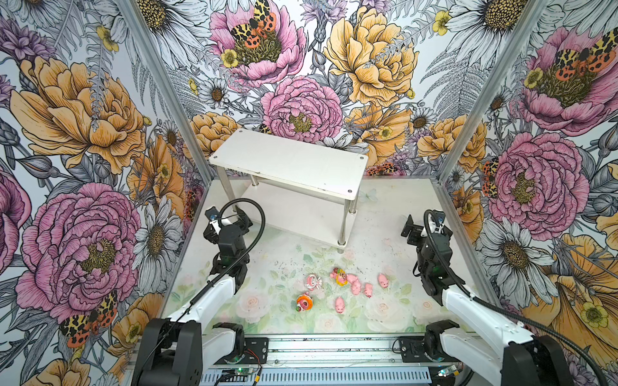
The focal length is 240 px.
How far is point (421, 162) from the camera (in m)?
1.218
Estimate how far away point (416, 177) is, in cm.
128.3
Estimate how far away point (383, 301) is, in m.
0.855
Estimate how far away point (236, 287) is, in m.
0.621
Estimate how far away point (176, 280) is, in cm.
89.3
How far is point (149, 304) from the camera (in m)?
0.823
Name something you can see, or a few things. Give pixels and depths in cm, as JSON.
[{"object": "white hooded pink doll toy", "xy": [312, 282], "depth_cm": 85.5}, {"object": "pink bear yellow flower toy", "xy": [340, 275], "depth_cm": 87.6}, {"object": "pink bear orange donut toy", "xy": [304, 302], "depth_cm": 80.8}, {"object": "white two-tier shelf", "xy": [313, 190], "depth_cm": 72.7}, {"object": "pink pig toy left pair", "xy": [355, 286], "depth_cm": 85.2}, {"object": "pink pig toy front", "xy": [340, 303], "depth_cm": 82.6}]
